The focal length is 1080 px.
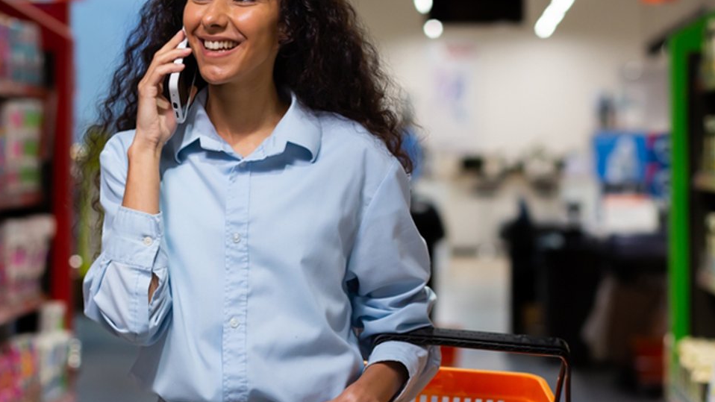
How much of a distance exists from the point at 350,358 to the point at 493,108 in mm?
15086

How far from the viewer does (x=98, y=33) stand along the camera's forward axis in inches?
477

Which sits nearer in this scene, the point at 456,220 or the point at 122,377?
the point at 122,377

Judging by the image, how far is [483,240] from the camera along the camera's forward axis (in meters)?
16.9

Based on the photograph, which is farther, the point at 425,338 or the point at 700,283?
the point at 700,283

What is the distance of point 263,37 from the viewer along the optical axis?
6.03 feet

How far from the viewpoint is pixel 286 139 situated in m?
1.82

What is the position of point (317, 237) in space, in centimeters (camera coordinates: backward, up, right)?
(-180, -6, -7)

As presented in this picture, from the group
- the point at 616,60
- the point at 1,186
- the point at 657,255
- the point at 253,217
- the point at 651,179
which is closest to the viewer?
the point at 253,217

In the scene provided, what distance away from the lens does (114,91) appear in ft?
6.93

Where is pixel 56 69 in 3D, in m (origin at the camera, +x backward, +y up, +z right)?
(-5.26, 0.64, -1.47)

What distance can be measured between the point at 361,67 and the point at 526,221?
772 centimetres

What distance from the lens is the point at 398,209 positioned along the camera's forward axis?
1.86m

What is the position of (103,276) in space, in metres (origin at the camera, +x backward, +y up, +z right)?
(-1.79, -0.12, -0.42)

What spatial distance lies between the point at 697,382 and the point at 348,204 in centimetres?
284

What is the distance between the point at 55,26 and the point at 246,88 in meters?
3.67

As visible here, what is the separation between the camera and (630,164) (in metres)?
13.3

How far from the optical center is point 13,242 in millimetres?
4678

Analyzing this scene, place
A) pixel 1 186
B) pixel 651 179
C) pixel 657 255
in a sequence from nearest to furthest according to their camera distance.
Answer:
pixel 1 186 < pixel 657 255 < pixel 651 179

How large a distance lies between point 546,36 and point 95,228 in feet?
48.8

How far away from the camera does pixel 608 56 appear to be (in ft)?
53.3

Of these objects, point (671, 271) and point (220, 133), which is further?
point (671, 271)

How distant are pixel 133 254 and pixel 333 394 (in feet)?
1.31
